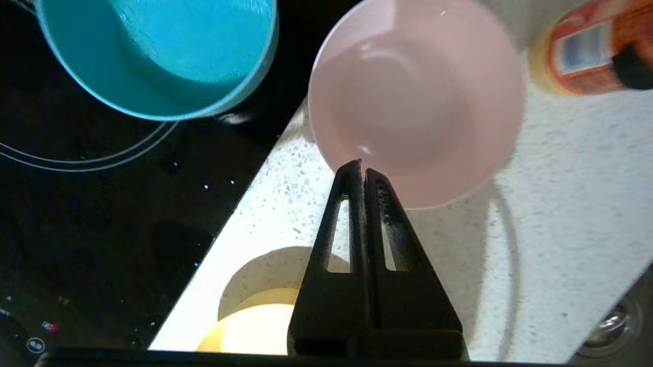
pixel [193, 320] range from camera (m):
0.245
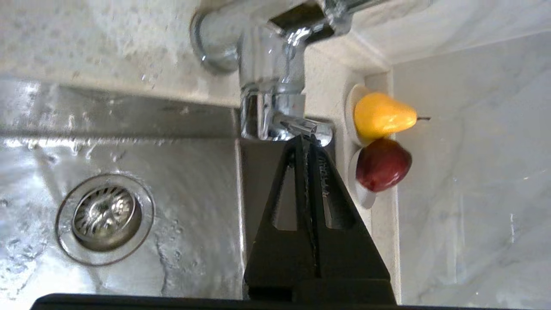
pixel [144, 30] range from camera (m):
0.206
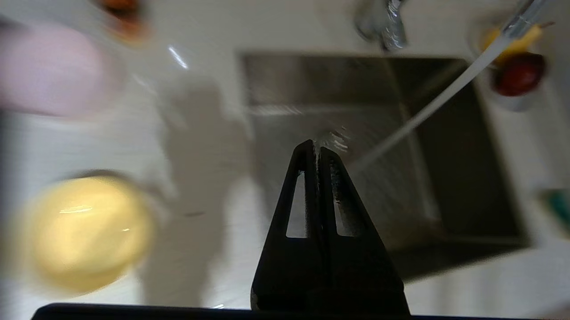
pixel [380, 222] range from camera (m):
0.724
